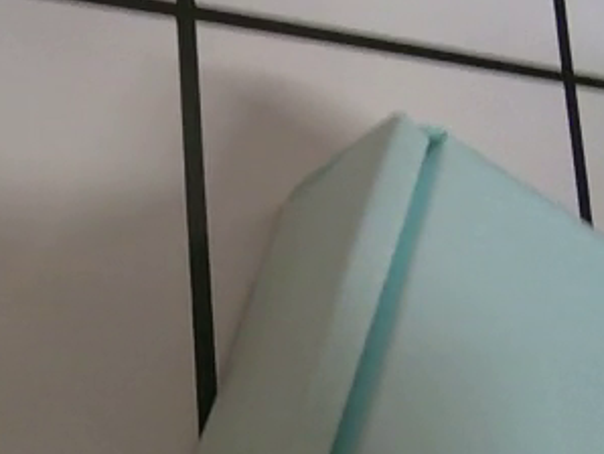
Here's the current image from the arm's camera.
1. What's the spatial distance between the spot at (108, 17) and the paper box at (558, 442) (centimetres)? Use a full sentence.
The spot at (108, 17) and the paper box at (558, 442) are 10.6 cm apart.
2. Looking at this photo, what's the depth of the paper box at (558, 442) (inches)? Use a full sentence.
From the viewpoint of this photo, the paper box at (558, 442) is 4.7 in away.
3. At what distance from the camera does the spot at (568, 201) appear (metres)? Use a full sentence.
The distance from the camera to the spot at (568, 201) is 0.196 m.
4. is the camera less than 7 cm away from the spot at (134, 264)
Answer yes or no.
no
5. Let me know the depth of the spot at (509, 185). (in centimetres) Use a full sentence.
The spot at (509, 185) is at a depth of 13.0 cm.
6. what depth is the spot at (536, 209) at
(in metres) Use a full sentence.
From the viewpoint of this photo, the spot at (536, 209) is 0.131 m away.
